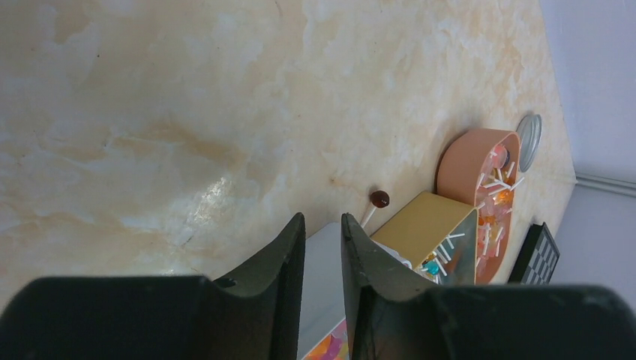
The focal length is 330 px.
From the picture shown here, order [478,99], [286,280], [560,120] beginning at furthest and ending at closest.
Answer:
[560,120], [478,99], [286,280]

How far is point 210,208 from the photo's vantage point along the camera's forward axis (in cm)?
16.8

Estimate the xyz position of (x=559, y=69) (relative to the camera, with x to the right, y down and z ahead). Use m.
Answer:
(0.368, -0.173, 0.500)

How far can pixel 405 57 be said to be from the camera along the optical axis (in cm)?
24.4

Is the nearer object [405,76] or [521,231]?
[405,76]

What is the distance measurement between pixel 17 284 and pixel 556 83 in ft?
2.169

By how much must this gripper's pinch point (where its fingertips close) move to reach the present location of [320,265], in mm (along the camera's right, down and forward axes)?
(-2, 33, 47)

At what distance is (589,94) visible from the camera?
54.8cm

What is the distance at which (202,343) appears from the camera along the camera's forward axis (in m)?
0.040

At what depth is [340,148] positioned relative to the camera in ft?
0.727

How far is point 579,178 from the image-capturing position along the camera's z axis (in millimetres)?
877

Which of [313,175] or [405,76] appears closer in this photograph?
[313,175]

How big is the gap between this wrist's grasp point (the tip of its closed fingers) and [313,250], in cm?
6.6

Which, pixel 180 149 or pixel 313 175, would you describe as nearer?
pixel 180 149

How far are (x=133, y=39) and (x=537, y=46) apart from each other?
475 millimetres

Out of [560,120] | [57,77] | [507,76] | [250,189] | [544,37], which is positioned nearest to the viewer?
[57,77]

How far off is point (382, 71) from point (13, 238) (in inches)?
8.54

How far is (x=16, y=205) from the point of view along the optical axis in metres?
0.117

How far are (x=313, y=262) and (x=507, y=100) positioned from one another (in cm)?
34.1

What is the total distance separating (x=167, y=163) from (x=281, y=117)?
0.066 m

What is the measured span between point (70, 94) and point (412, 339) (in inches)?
5.49

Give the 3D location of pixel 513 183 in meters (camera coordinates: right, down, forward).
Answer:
(0.211, 0.004, 0.357)

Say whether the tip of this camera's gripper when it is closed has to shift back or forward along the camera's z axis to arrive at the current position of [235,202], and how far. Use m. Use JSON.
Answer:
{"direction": "forward", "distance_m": 0.028}

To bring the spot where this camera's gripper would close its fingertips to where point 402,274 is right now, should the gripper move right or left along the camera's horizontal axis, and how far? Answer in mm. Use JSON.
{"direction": "right", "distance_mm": 19}

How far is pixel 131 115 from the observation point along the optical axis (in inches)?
5.27

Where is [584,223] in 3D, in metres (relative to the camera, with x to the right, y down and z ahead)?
(0.697, 0.115, 0.855)

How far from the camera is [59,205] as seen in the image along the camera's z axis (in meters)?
0.125
